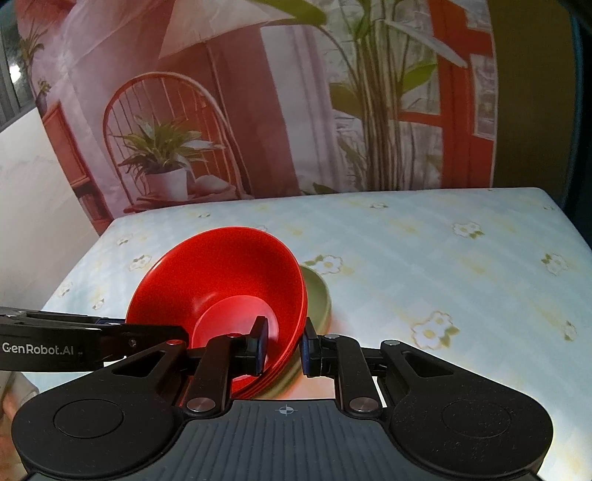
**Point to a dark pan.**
Dark pan not found.

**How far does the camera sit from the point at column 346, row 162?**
~486mm.

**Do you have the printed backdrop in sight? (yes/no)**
Yes.

